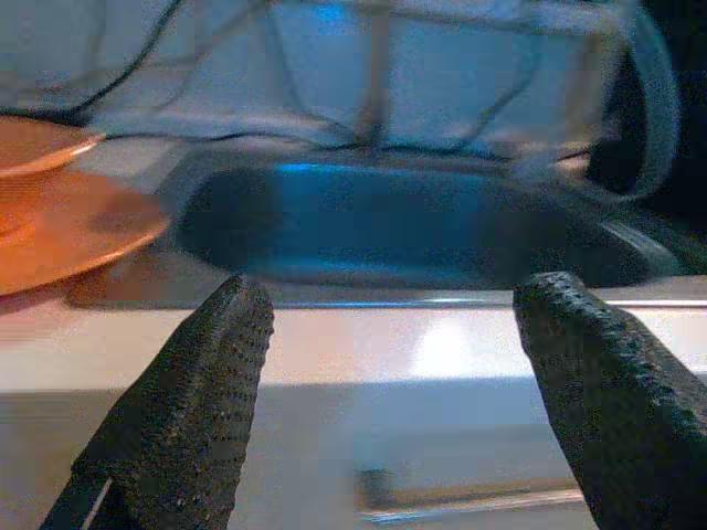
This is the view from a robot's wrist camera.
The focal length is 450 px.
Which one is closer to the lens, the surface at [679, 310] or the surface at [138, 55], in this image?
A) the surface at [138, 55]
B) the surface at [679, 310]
B
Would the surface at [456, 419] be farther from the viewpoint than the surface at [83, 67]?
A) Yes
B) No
B
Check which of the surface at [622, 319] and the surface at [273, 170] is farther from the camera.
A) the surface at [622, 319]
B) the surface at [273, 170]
B
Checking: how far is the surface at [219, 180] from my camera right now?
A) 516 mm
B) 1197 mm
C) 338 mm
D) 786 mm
A
